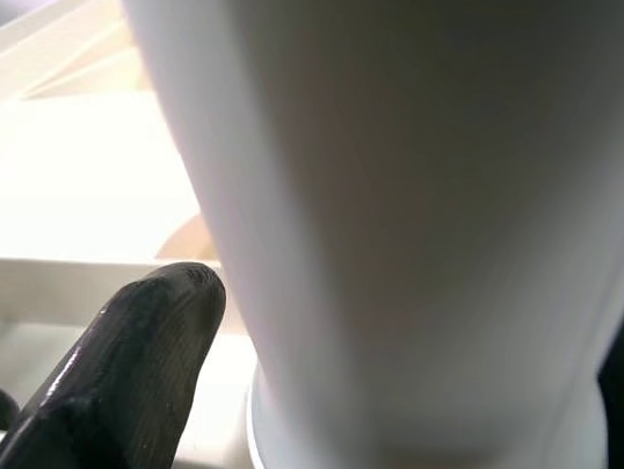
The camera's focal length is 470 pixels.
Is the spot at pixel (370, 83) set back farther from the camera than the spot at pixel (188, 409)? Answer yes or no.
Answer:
No.
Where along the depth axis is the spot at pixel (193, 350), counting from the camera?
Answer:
0.08 m.
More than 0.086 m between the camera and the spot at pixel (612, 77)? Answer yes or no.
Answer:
No.
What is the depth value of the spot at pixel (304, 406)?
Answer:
0.07 m.
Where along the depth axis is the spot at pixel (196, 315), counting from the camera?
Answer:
0.08 m.
